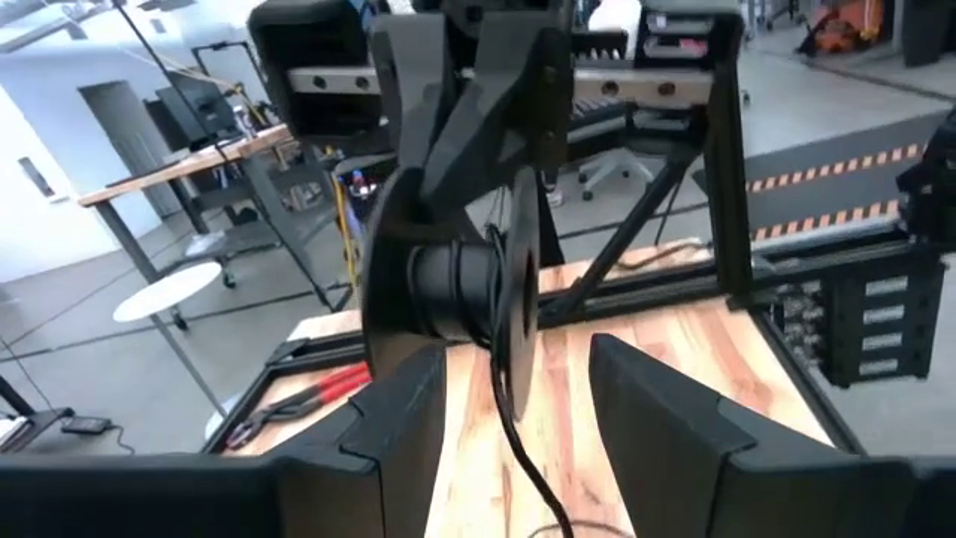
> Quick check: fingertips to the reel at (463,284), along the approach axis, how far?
2.7cm
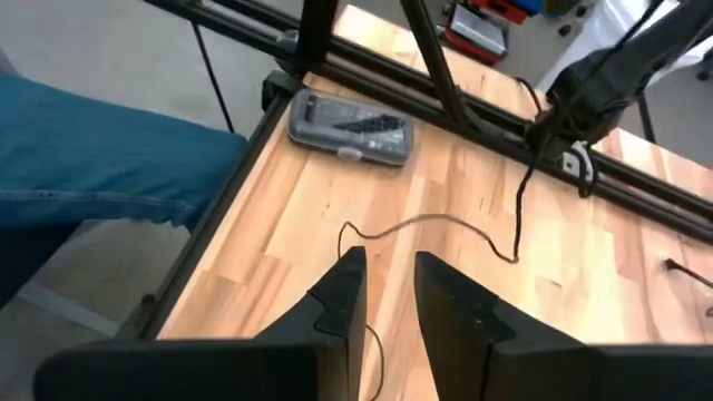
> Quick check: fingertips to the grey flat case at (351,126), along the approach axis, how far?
34.9cm
